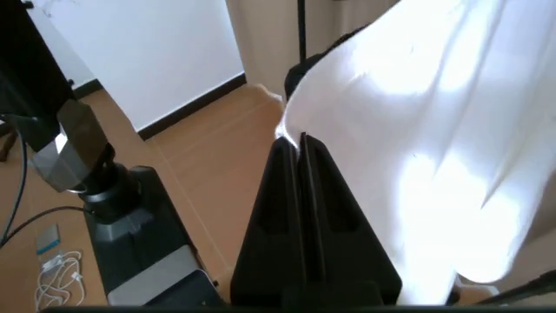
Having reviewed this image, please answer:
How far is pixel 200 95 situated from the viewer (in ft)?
6.579

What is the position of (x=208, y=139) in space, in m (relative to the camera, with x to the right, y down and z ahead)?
(-0.438, -0.103, 1.857)

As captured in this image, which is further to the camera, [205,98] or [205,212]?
[205,98]

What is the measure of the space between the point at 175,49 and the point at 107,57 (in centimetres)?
36.9

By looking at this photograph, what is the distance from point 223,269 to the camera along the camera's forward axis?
4.473 feet

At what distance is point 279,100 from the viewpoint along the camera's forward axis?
1898 mm

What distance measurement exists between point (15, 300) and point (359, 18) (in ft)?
6.734

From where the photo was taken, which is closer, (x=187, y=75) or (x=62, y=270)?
(x=62, y=270)

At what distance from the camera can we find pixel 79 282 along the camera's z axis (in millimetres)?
1469

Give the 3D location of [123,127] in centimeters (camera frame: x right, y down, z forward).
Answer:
(-106.4, -19.6, 198.2)

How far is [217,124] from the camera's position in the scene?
6.313 feet

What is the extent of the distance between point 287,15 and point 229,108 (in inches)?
35.92

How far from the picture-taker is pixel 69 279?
1480 millimetres

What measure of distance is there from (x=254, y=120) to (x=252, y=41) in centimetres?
50.4

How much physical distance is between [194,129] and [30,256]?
3.797 ft

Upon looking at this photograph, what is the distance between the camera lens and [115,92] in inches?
67.02

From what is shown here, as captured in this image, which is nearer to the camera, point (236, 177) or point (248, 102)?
point (236, 177)

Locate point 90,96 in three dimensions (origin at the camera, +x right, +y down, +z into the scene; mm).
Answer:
(-1446, -465, 2203)

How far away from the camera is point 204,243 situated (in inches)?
57.22

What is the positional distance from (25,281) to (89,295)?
0.389 metres

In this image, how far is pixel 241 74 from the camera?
2.058 m
